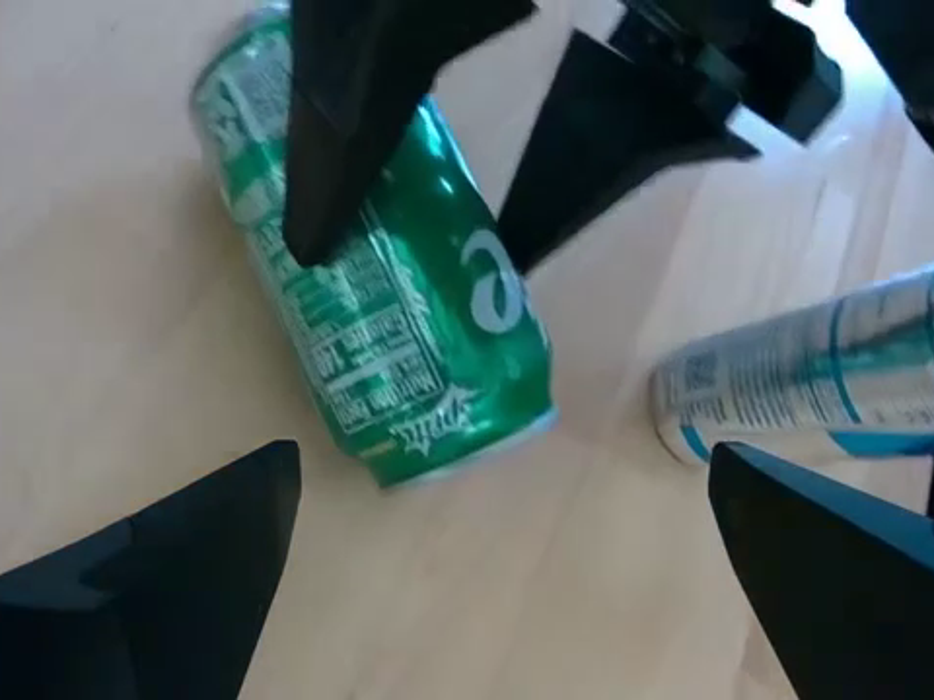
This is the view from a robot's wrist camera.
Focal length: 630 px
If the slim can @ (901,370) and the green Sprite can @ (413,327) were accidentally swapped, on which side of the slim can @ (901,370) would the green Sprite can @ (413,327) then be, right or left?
right

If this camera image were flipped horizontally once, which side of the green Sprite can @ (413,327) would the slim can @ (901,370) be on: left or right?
left

